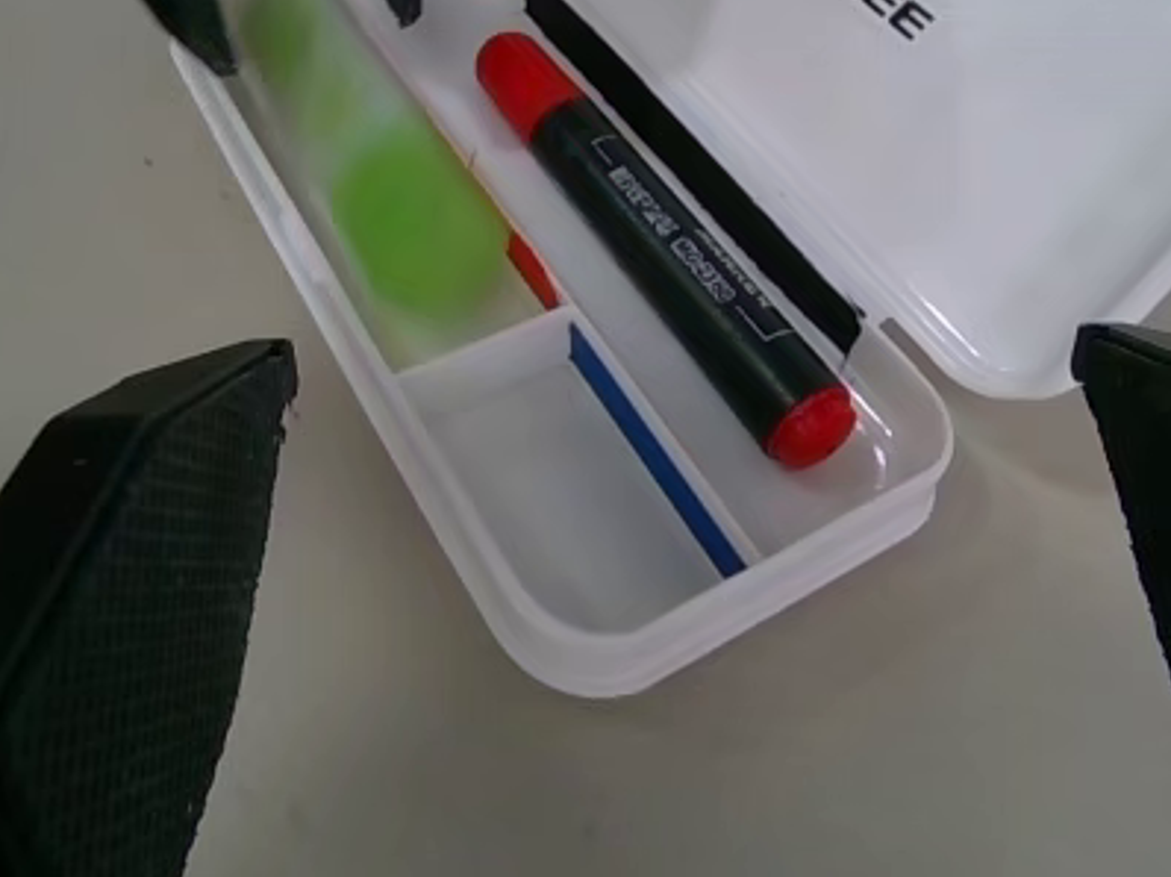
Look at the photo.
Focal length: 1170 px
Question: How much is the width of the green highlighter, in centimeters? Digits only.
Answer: 2.6

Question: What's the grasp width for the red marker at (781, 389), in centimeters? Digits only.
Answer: 1.8

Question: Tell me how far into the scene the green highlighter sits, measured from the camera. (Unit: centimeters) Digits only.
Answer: 24.0

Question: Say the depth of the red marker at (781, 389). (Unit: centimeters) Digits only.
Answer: 20.3

